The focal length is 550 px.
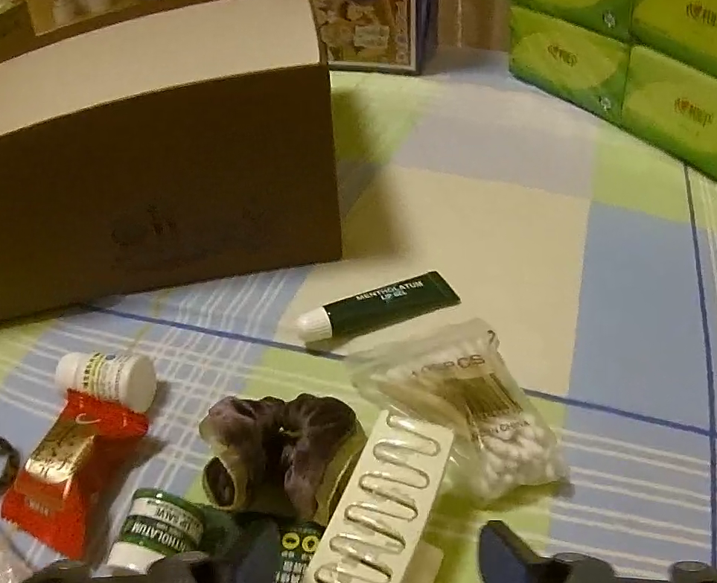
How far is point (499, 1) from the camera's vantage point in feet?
1.771

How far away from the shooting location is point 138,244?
282 mm

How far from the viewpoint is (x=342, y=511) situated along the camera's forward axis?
16.2 cm

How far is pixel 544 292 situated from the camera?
0.941 feet

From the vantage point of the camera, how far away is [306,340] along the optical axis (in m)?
0.263

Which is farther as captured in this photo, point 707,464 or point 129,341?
point 129,341

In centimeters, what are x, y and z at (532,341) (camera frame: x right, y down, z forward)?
(8.5, 2.3, 26.2)

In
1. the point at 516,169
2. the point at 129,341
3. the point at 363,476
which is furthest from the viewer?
the point at 516,169

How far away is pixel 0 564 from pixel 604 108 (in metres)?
0.513

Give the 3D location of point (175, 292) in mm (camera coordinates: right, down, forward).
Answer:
(-104, -2, 305)

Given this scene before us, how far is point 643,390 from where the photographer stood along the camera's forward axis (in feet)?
0.776

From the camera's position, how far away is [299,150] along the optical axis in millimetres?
261

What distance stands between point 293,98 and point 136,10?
0.898 feet

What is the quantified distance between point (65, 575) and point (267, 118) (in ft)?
0.699

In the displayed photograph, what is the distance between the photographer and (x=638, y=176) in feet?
1.224

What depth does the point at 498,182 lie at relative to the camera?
366 mm

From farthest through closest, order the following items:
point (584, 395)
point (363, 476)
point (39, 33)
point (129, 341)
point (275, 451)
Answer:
point (39, 33) > point (129, 341) > point (584, 395) > point (275, 451) > point (363, 476)

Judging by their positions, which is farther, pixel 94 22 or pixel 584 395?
pixel 94 22

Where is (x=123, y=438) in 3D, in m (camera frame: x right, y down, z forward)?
(-0.101, 0.059, 0.216)

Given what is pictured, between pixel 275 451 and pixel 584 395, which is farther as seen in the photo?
pixel 584 395

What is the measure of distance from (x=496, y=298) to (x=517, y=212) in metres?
0.082

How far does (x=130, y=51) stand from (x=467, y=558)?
0.460 m

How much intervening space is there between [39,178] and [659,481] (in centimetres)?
32.1
